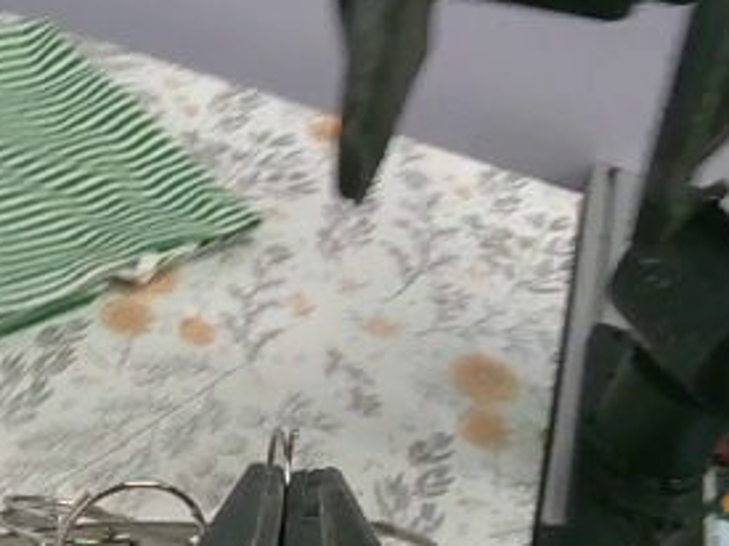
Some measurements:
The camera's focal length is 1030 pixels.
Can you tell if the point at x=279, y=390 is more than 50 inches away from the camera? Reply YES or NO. NO
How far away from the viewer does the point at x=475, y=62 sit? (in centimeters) Roughly 80.0 centimeters.
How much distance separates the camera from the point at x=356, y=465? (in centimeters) I'd say 51.2 centimeters.
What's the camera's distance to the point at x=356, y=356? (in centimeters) Looks like 57.7 centimeters.
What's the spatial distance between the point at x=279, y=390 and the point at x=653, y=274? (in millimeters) Somewhere around 196 millimeters.
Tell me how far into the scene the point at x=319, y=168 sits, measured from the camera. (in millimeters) The point at x=319, y=168 sits about 726 millimeters away.
